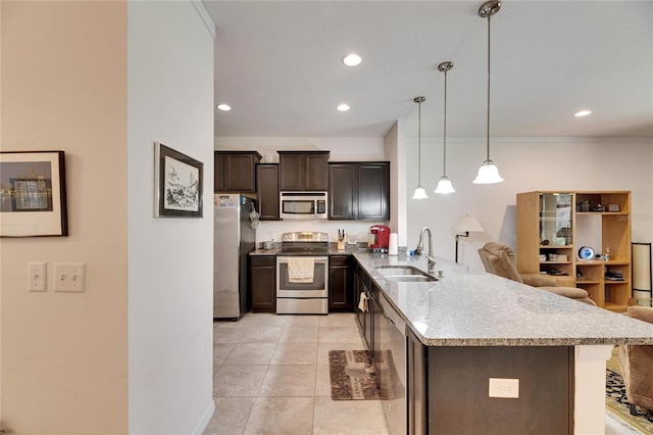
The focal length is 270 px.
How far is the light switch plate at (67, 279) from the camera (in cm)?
111.2
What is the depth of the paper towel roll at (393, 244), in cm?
356.4
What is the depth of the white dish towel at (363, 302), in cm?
267.0
